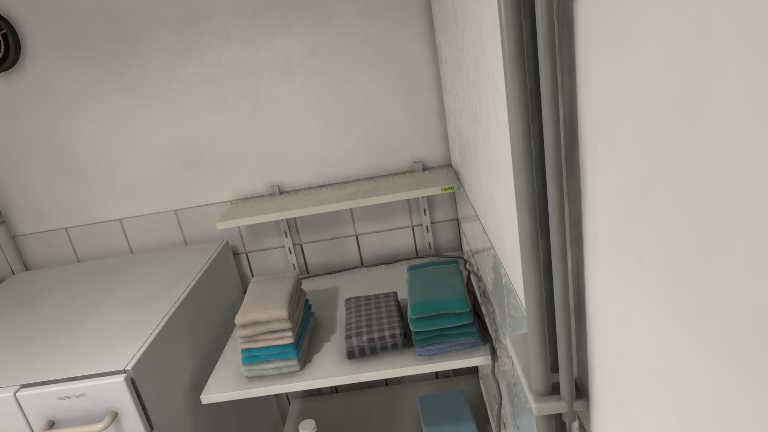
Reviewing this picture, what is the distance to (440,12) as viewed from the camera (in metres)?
1.052

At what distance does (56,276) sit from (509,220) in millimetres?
1212

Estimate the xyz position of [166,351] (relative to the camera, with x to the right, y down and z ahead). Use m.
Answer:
(-0.408, 0.254, 0.959)

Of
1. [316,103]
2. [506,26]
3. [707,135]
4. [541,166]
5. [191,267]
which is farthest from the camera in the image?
[316,103]

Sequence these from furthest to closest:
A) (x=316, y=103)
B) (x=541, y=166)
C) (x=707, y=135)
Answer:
(x=316, y=103) → (x=541, y=166) → (x=707, y=135)

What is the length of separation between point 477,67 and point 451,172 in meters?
0.587

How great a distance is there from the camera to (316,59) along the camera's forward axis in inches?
49.69

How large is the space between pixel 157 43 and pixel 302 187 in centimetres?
49.7

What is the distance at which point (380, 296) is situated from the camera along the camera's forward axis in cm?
115.6

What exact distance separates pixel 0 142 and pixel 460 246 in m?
1.251

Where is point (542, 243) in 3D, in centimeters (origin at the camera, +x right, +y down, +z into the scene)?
(12.9, 2.2, 41.6)

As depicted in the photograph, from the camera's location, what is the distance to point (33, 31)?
1.242m

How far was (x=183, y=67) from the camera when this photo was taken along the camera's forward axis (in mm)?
1269

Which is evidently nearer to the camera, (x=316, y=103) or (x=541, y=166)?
(x=541, y=166)

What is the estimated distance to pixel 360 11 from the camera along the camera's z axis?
4.017 feet

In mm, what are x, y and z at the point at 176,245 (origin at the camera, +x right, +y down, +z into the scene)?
(-581, 83, 1431)

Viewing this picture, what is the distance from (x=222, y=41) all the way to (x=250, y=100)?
152 mm

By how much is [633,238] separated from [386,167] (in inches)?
42.80

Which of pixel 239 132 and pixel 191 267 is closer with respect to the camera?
pixel 191 267

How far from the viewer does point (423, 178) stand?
127.9cm

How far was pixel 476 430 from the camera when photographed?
49.86 inches

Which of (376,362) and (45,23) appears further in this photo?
(45,23)

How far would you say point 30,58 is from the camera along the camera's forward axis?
1.263m
